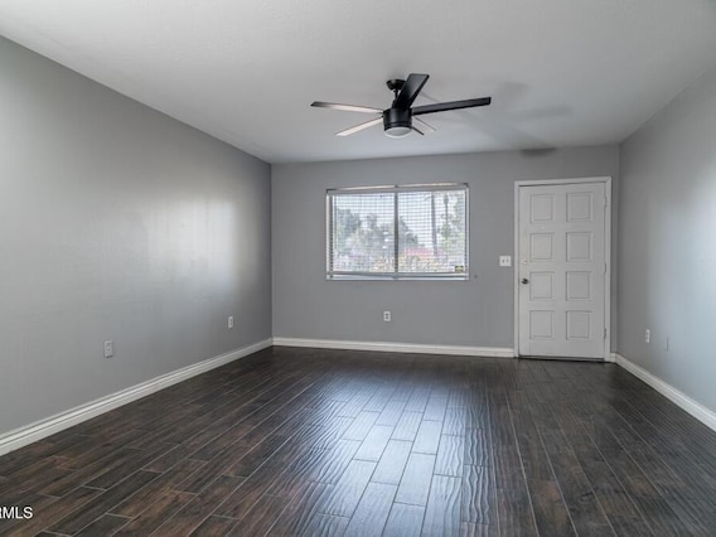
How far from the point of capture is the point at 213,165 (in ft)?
16.3

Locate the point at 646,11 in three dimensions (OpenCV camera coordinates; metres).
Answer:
(1.54, -1.37, 2.56)

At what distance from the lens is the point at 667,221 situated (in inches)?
161

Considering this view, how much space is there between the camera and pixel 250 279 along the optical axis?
573cm

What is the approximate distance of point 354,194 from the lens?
241 inches

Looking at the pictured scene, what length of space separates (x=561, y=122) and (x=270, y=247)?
3.76m

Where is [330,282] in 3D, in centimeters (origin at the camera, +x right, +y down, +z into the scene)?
(-36, 19, 616)

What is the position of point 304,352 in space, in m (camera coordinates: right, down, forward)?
(-0.67, 1.05, 5.82)

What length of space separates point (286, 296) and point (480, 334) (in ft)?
8.37

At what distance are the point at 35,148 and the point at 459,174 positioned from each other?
4.36m

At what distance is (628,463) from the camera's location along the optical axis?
268 centimetres

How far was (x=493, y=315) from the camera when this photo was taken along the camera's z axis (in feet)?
18.6

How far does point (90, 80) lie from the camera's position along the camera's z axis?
3368 mm

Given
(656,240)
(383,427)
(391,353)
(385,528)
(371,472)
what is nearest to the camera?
(385,528)

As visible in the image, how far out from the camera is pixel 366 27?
105 inches

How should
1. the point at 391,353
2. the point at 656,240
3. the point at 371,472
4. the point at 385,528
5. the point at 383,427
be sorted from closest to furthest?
1. the point at 385,528
2. the point at 371,472
3. the point at 383,427
4. the point at 656,240
5. the point at 391,353

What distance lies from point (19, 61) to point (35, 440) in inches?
94.0

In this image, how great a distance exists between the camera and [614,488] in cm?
238

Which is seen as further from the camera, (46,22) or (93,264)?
(93,264)

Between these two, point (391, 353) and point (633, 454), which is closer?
point (633, 454)

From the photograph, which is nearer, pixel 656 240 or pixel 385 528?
pixel 385 528

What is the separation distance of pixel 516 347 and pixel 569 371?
0.75 m

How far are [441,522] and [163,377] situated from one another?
2.98m
